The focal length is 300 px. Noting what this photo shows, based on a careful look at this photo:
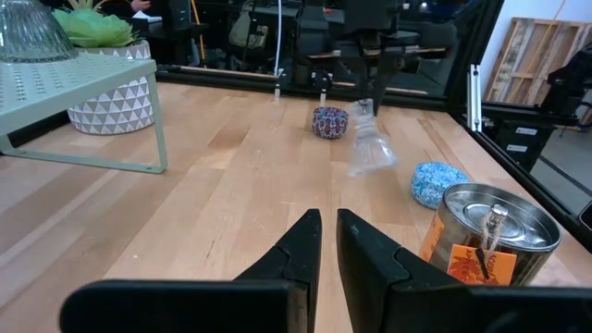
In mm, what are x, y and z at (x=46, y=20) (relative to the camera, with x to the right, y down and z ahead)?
(-248, -147, 292)

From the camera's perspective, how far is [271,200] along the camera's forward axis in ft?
1.19

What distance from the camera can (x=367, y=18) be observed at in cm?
32.5

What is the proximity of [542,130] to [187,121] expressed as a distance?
0.81 m

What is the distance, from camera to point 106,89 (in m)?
0.26

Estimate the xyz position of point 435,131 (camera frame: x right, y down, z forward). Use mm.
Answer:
(278, -77, 609)

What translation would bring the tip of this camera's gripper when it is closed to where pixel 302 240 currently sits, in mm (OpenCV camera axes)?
(-9, -1, -32)

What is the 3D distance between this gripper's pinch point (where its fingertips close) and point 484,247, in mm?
151

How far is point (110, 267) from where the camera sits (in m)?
0.26

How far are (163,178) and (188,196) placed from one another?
55 millimetres

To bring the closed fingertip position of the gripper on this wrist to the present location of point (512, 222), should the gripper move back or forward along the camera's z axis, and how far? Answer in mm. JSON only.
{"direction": "forward", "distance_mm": 109}

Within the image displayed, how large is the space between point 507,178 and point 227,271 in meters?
0.44

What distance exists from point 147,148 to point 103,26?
17.9 centimetres

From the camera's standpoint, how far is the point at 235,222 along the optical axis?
321mm

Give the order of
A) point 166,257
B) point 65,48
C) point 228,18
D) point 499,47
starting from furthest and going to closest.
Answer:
point 499,47 > point 228,18 > point 65,48 > point 166,257

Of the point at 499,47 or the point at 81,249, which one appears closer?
the point at 81,249

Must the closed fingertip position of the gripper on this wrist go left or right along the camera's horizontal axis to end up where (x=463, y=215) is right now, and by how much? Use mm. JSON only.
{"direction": "right", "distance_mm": 112}

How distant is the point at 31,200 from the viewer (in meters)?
0.33

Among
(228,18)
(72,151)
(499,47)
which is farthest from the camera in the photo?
(499,47)

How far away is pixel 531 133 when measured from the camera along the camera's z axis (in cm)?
71.7

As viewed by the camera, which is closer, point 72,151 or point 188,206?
point 188,206

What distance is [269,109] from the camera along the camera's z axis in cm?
63.3

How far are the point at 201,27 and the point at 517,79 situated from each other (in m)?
3.47

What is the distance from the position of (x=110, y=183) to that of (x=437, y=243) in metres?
0.36

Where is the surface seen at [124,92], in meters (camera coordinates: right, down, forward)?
(-0.263, -0.117, 0.448)

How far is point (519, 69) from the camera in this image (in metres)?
3.39
